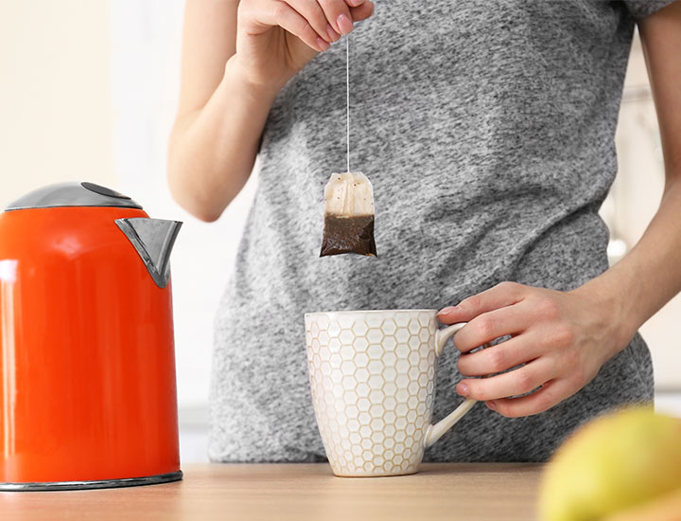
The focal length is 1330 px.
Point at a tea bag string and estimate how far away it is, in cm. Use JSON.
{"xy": [347, 98], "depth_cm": 104.1}
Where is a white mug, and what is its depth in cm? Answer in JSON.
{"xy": [376, 387], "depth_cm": 93.7}
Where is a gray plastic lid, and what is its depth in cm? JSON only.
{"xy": [72, 197], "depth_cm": 94.9}
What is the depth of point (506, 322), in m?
0.955
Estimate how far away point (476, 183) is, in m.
1.102
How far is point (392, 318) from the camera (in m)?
0.933
